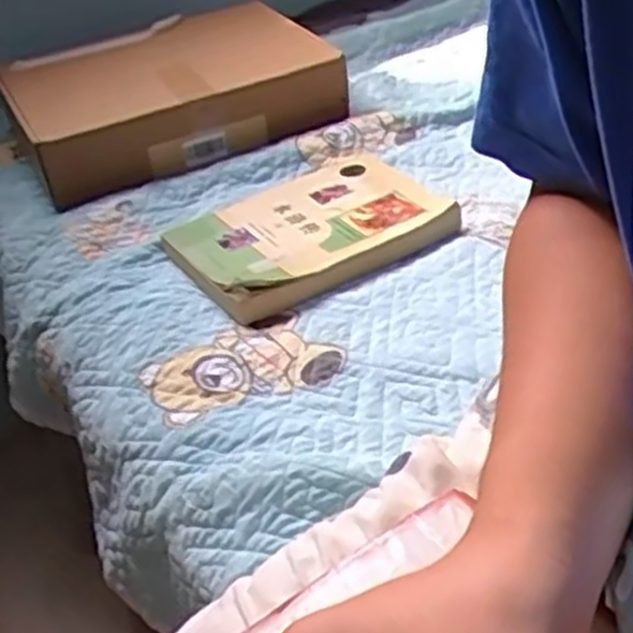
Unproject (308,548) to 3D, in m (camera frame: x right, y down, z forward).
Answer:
(-0.004, 0.112, 0.403)

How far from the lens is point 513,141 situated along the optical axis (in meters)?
0.401

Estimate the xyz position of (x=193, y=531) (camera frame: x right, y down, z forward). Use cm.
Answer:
(-8.2, 14.4, 56.1)

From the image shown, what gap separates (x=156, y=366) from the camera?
26.60 inches

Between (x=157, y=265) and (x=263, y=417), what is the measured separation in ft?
0.823

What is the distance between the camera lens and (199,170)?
92.9cm

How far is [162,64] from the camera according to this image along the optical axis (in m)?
0.976

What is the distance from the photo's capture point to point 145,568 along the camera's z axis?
2.000 ft

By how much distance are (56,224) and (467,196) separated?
42.0cm

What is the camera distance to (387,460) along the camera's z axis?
1.850 feet

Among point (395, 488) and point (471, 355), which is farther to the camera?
point (471, 355)

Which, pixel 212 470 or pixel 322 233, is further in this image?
pixel 322 233

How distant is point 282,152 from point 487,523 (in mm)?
715

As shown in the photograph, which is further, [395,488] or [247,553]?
[247,553]

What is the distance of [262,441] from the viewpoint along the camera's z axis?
1.934 ft

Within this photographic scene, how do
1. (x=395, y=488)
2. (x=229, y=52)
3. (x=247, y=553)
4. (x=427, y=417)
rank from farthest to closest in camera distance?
(x=229, y=52)
(x=427, y=417)
(x=247, y=553)
(x=395, y=488)

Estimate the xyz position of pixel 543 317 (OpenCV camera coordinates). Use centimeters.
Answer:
(9.9, 0.0, 36.4)

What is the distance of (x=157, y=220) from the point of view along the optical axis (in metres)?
0.863

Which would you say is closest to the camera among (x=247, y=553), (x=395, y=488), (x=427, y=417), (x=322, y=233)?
(x=395, y=488)

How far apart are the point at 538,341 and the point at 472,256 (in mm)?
408

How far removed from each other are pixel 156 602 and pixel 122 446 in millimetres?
116

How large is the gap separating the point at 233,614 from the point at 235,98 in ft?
2.237

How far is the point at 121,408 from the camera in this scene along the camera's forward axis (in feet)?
2.143
